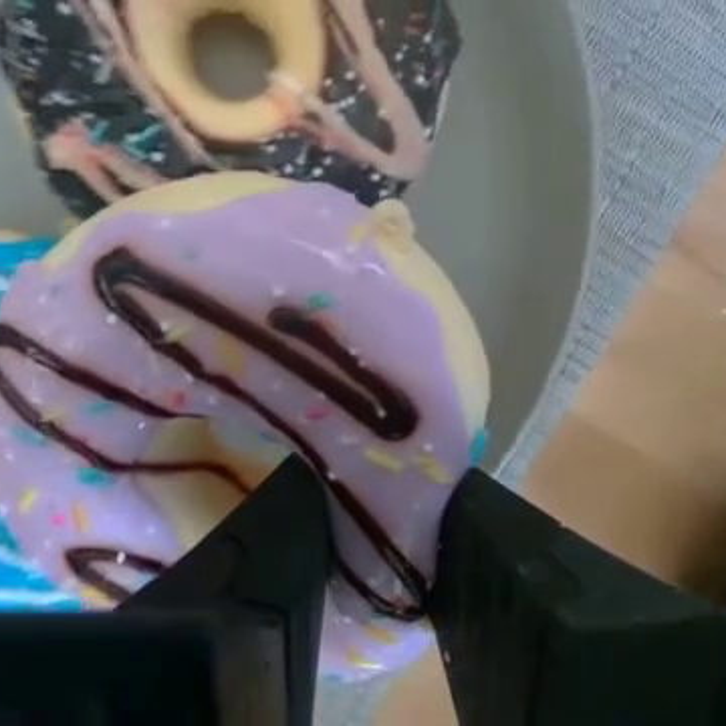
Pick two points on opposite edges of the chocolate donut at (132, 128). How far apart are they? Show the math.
Real size ≈ 7.2 cm
Opposite edges: (21, 108), (438, 108)
Size in the image = 438 - 21 = 417 px
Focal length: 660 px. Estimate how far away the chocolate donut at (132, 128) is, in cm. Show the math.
Distance = focal length · real size / size in the image = 660 · 7.2 / 417 = 11.4 cm
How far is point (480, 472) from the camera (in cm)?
8.8
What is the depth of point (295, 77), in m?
0.110
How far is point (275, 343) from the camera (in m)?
0.079
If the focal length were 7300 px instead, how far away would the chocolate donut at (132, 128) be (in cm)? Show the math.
Distance = focal length · real size / size in the image = 7300 · 7.2 / 417 = 126.0 cm
